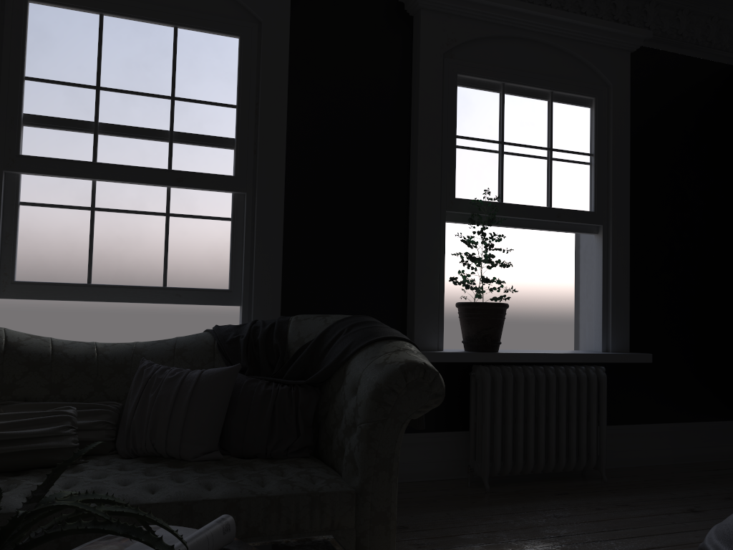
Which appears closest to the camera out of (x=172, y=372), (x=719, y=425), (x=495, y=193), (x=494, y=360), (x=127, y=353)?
(x=172, y=372)

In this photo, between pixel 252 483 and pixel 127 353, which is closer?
pixel 252 483

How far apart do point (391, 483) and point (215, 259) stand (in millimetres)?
2025

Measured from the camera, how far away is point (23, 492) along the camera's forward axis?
233 centimetres

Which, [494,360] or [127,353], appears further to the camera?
[494,360]

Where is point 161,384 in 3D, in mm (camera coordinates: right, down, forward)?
(-971, 460, 3005)

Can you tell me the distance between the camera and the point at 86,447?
0.93 metres

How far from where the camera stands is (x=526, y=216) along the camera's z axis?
473 cm

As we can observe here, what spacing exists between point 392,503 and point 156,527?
147 cm

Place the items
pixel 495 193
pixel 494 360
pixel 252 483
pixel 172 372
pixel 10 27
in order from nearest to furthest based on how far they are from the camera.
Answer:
pixel 252 483 < pixel 172 372 < pixel 10 27 < pixel 494 360 < pixel 495 193

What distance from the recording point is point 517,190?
187 inches

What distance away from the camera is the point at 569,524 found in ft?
11.6

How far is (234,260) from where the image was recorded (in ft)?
13.3

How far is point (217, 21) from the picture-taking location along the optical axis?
402cm

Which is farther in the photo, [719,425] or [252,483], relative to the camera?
[719,425]

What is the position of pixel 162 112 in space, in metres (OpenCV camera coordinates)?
(-1.25, -1.08, 3.90)

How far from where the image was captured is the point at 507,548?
3.14 m

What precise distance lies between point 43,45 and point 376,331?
8.52 feet

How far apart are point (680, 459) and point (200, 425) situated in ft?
13.5

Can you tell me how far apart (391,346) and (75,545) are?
4.84 feet

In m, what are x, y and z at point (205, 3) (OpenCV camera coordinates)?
(-1.02, -1.80, 4.01)

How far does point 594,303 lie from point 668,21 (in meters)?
2.49

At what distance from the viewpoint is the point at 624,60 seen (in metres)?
5.07
